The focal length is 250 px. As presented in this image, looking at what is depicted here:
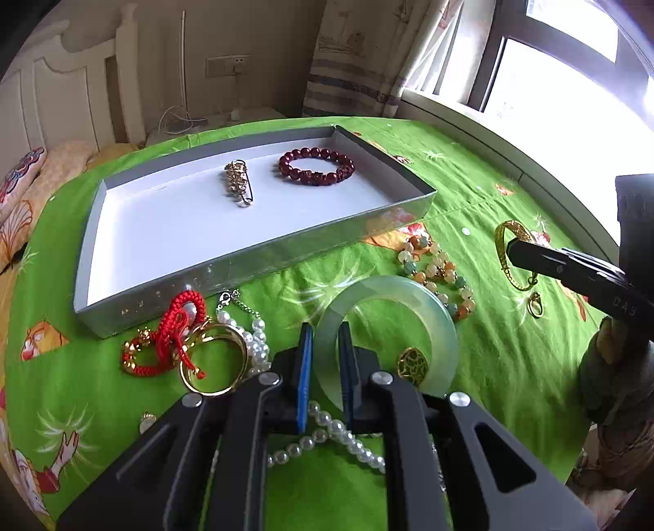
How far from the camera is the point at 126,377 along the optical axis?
0.102m

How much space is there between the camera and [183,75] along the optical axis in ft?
1.858

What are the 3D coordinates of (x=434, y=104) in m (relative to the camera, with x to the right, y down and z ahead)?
(0.279, -0.423, 0.504)

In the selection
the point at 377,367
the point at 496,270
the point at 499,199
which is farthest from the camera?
the point at 499,199

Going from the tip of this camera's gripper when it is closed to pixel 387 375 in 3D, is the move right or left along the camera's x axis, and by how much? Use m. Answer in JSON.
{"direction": "right", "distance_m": 0.022}

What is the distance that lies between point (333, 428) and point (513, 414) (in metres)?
0.129

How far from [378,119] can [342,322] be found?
483 mm

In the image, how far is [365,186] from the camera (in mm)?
250

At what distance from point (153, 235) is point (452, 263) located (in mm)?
245

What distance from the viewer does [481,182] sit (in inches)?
12.95

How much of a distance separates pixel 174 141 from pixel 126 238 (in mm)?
206

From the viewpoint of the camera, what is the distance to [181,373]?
0.365 feet

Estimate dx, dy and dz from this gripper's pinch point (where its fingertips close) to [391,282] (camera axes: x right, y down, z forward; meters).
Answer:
(0.036, -0.028, 0.005)

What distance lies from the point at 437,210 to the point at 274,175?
17.4cm

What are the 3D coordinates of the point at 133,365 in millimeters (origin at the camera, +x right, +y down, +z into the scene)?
(-109, 55, 104)

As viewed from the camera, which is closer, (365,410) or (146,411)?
(365,410)

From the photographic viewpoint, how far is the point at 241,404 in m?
0.063

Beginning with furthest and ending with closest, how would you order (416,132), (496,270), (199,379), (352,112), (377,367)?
(352,112) > (416,132) > (496,270) > (199,379) > (377,367)

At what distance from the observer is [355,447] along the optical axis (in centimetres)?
9.7

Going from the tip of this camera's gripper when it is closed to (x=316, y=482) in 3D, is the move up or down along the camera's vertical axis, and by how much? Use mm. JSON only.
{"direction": "down", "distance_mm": 68}

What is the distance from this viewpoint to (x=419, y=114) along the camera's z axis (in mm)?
553

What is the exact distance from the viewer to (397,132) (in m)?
0.415

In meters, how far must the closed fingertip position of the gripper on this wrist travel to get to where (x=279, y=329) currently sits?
0.029

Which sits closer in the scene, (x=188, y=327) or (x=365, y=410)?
(x=365, y=410)

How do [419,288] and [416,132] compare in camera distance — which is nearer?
[419,288]

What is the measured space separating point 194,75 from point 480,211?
3.291 ft

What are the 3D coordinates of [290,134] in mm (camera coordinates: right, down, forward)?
(-43, -162, 269)
